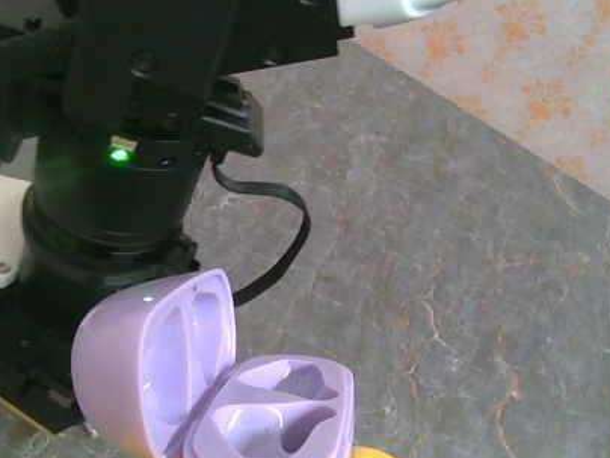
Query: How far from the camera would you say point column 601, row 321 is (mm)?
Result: Around 513 mm
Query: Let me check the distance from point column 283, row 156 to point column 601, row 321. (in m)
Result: Around 0.305 m
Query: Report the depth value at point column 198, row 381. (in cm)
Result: Around 8.5 cm
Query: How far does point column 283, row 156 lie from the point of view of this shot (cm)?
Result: Around 53.6 cm
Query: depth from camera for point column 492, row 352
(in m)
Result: Around 0.445 m
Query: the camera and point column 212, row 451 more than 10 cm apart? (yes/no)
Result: No
